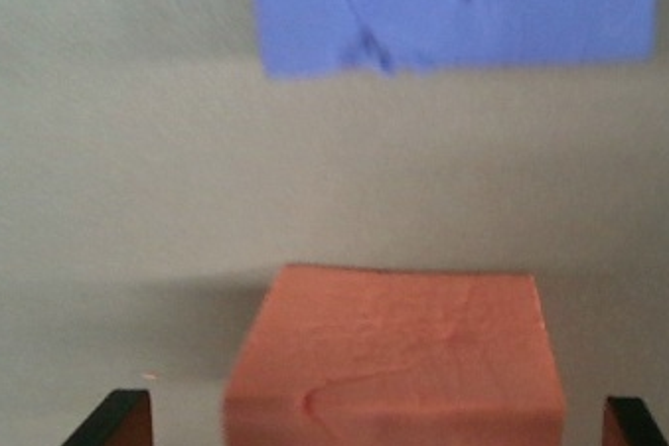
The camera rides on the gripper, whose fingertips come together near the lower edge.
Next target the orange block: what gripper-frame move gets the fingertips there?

0.5 centimetres to the right / 1.8 centimetres up / 2.6 centimetres back

